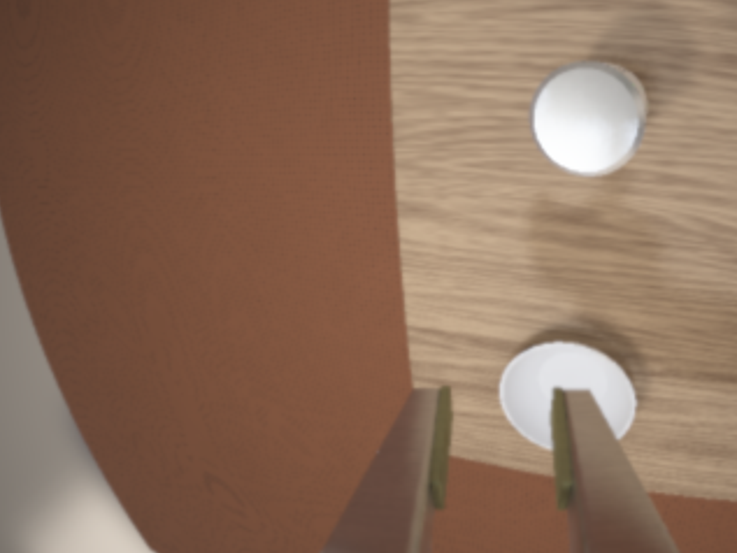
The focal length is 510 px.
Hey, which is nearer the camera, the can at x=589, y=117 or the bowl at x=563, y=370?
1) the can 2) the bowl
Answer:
1
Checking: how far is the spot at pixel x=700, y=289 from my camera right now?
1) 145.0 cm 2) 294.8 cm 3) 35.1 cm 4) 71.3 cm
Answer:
3
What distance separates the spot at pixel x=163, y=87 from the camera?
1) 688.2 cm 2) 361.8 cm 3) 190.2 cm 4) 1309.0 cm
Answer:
3
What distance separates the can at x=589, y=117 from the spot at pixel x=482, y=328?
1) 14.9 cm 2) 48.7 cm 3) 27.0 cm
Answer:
3
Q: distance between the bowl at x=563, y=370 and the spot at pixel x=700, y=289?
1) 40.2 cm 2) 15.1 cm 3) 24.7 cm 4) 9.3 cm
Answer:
2
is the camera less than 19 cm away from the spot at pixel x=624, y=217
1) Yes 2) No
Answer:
2
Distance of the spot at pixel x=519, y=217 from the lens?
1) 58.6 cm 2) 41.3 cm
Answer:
2
